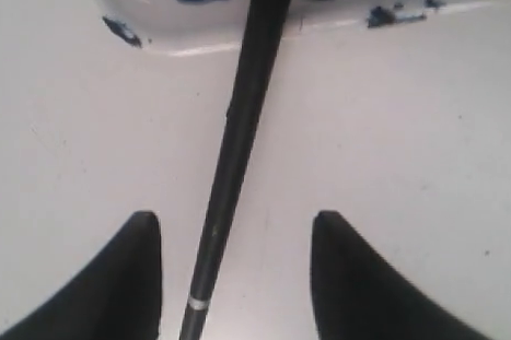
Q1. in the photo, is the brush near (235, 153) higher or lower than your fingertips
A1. higher

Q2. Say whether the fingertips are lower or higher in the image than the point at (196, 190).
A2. lower

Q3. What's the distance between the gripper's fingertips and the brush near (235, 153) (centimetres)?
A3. 9.3 centimetres

